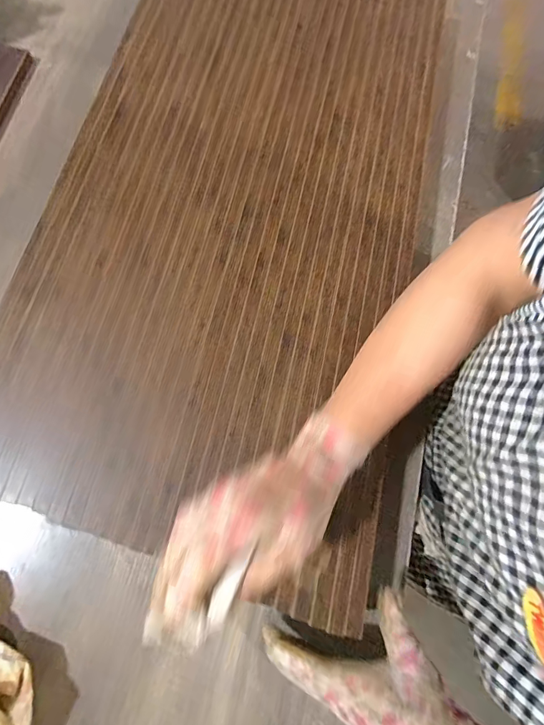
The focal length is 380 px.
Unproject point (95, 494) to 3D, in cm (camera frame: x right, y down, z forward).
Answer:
(-16.6, 12.2, 35.2)

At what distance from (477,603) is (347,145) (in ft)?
1.57

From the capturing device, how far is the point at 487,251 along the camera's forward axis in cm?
29.1

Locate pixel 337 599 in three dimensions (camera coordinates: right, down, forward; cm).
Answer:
(5.5, 20.5, 34.2)

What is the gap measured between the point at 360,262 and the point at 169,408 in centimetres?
26.1

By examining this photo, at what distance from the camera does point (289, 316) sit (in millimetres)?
410

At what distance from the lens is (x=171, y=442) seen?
372mm

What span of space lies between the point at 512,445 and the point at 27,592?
457 mm

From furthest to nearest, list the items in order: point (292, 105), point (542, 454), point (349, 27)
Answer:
point (349, 27)
point (292, 105)
point (542, 454)

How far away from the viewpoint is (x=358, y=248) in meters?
0.43

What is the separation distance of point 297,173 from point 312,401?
0.879 ft

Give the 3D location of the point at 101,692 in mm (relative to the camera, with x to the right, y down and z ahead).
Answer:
(-164, 314, 366)

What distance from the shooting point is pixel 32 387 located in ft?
1.24

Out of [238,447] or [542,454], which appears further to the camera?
[238,447]

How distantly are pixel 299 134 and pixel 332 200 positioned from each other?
0.11m

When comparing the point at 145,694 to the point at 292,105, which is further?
the point at 292,105

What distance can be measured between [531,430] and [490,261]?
13.3 cm

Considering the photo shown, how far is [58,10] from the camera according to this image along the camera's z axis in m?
0.57

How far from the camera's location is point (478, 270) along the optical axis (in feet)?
0.96

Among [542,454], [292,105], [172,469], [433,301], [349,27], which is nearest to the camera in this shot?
[542,454]

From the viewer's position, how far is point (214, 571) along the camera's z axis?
0.823 feet

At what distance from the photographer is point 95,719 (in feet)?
1.16

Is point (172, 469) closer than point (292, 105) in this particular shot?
Yes
